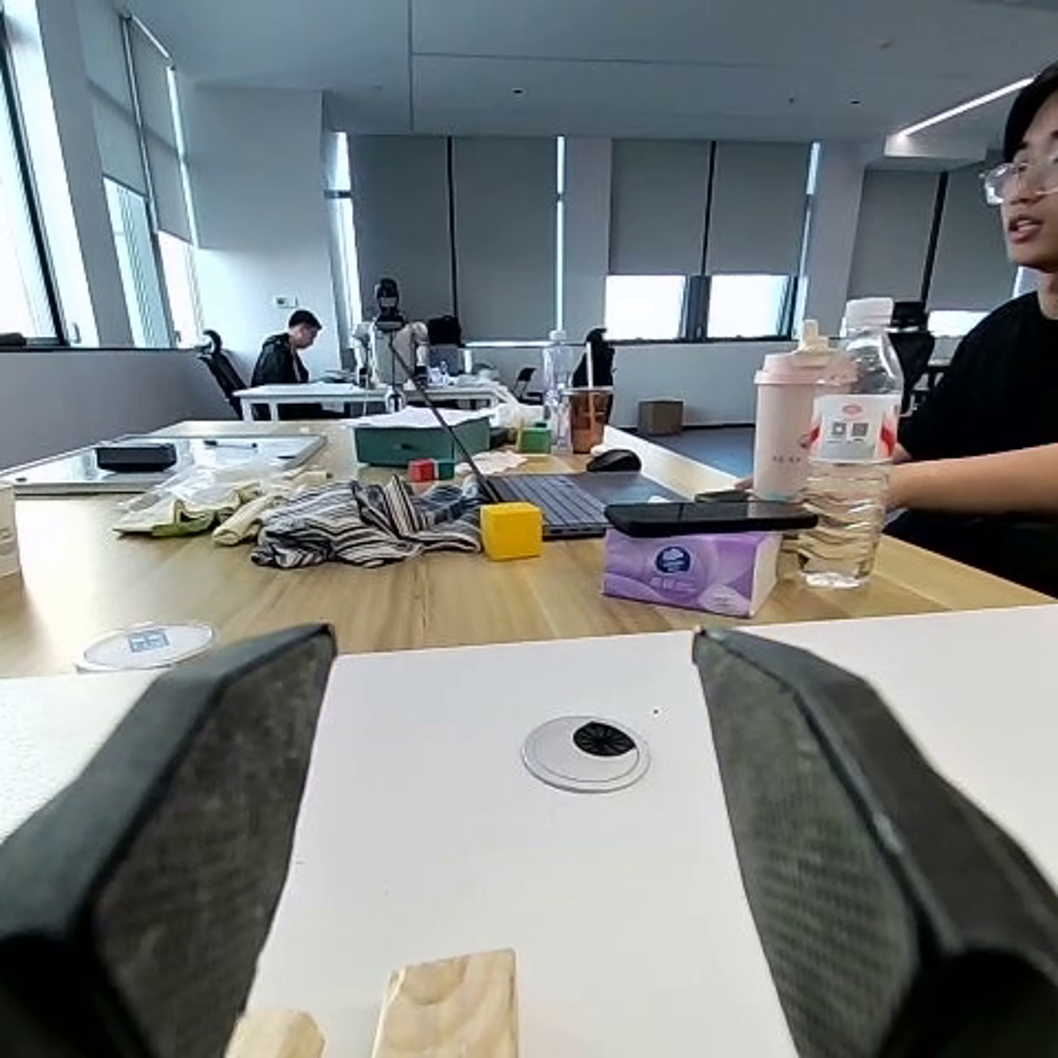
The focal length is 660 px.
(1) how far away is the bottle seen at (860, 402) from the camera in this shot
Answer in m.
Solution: around 0.519 m
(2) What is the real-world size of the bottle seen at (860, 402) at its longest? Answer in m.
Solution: around 0.227 m
